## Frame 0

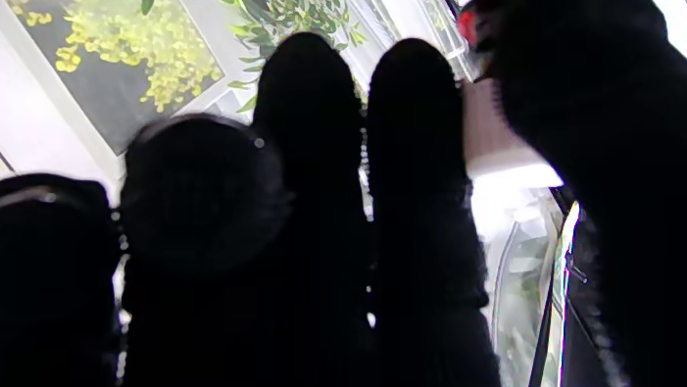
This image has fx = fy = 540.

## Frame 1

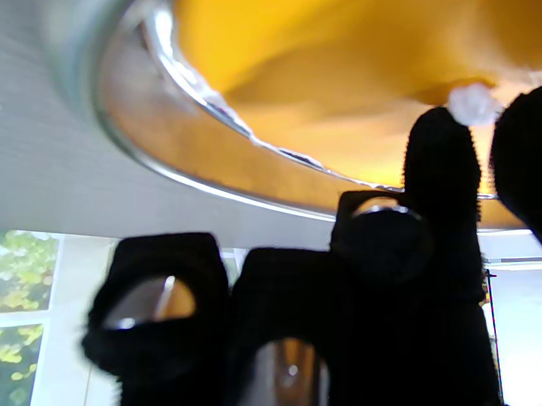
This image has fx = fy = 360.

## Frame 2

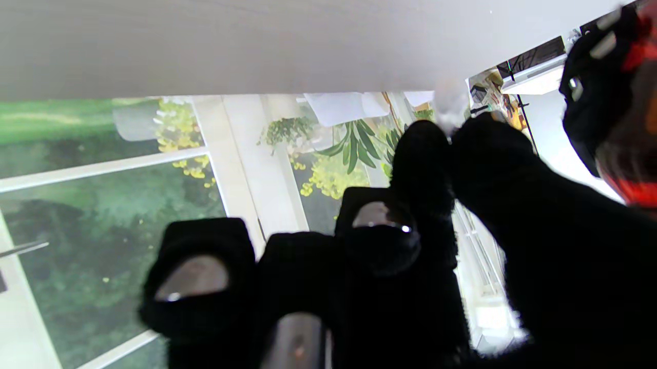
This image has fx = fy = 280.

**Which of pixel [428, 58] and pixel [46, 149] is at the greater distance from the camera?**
That's pixel [428, 58].

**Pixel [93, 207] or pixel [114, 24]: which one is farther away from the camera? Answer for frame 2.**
Farther: pixel [93, 207]

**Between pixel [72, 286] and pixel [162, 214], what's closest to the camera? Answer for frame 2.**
Closer: pixel [72, 286]

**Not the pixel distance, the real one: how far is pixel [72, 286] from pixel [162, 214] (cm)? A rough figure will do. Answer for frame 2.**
About 11 centimetres.

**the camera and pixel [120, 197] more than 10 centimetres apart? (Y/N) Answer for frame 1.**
Y.

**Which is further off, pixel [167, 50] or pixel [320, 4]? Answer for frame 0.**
The farther one is pixel [320, 4].

